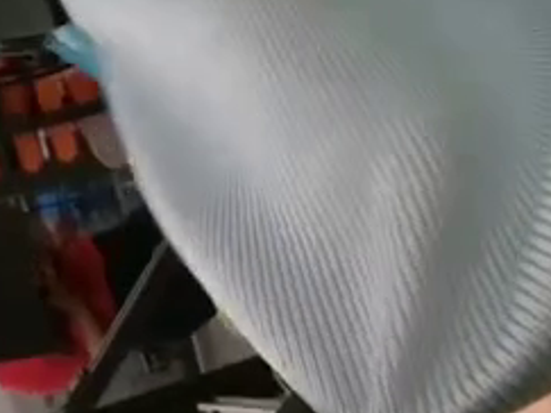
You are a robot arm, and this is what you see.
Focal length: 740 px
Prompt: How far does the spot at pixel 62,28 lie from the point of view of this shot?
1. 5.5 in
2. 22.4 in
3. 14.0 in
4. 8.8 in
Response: 4. 8.8 in

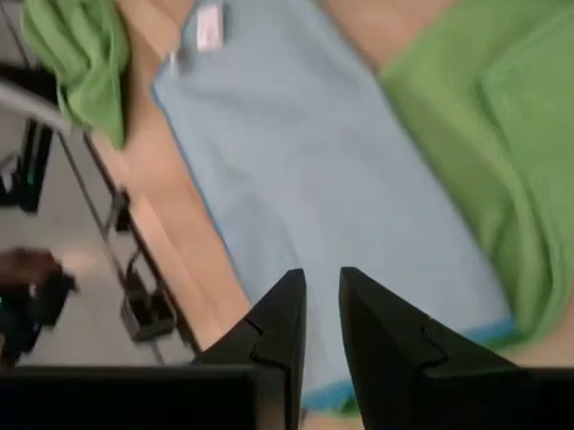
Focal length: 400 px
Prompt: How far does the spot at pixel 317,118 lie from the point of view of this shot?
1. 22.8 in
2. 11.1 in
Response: 2. 11.1 in

